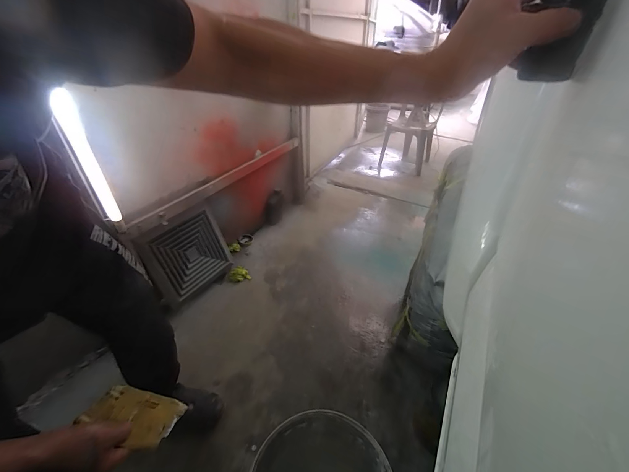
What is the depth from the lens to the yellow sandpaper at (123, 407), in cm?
52.0
